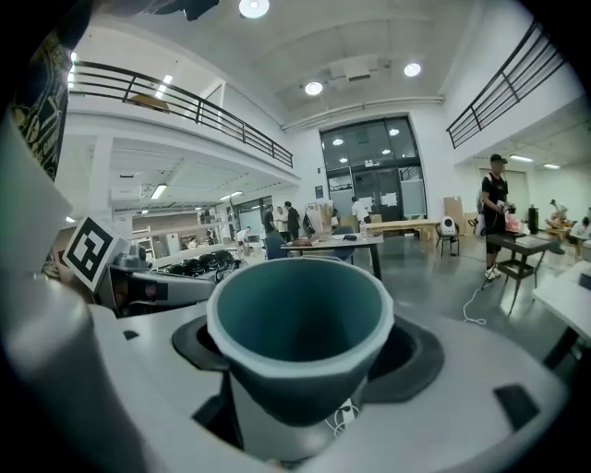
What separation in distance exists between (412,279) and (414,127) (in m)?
5.13

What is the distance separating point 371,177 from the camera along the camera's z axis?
4.42m

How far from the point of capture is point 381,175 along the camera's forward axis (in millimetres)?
4265

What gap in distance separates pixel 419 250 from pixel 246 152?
4.48 m

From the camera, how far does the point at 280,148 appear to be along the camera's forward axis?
4359 millimetres

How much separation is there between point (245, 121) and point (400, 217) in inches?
221.72

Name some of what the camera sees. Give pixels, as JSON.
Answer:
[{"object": "teal cup", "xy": [297, 326]}]

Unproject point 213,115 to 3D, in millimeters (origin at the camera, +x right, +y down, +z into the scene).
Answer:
(-1768, -2393, 2092)

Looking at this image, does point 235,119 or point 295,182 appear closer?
point 235,119

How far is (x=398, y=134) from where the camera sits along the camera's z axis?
3.80m

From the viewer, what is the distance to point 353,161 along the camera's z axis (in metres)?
4.61

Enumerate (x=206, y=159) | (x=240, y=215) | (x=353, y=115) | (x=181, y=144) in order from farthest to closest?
(x=240, y=215), (x=353, y=115), (x=206, y=159), (x=181, y=144)

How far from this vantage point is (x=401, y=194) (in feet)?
13.40

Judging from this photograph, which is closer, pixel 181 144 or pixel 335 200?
pixel 181 144

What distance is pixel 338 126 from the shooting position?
4.53m

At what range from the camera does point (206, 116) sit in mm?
1940

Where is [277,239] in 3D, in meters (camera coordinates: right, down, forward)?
(-0.343, 0.123, 2.108)

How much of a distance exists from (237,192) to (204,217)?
9.247 feet
